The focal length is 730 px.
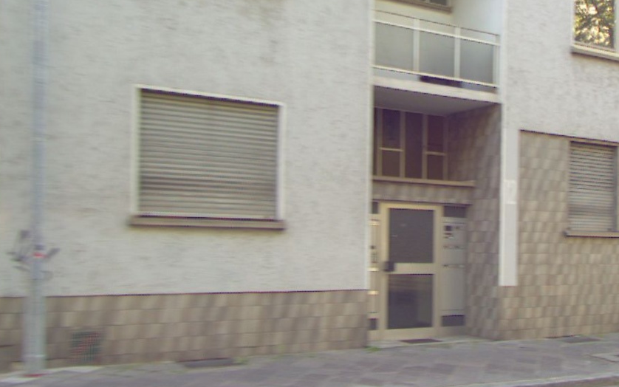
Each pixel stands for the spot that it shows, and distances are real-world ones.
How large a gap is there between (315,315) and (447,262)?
2.91 metres

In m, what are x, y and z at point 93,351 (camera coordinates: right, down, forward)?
(-2.38, 1.69, 8.21)

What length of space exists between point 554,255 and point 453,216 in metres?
1.76

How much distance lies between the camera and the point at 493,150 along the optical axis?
11.0 m

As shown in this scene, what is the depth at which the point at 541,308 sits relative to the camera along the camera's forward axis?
11220 mm

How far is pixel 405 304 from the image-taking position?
12747 millimetres

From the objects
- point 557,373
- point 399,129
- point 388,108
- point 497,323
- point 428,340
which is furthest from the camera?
point 388,108

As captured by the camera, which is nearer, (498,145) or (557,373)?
(557,373)

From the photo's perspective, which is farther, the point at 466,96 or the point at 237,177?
the point at 466,96

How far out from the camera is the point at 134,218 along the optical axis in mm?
8451

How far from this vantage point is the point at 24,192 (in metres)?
7.85

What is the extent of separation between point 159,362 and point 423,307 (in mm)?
5682

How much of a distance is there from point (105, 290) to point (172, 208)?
1189 millimetres

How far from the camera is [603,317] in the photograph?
465 inches

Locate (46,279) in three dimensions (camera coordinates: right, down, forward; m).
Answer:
(-2.82, 0.90, 8.05)

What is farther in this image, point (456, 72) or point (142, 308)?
point (456, 72)

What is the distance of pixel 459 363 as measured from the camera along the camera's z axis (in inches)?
328

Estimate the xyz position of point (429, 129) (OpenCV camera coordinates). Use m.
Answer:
(2.09, -1.06, 12.52)

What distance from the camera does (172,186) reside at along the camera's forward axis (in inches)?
345

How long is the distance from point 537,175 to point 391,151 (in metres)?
3.20

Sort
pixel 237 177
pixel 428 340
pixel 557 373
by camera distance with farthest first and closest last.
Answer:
pixel 428 340 > pixel 237 177 > pixel 557 373

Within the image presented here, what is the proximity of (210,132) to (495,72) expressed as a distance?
4627 millimetres

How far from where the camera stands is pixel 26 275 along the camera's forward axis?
7.66 m
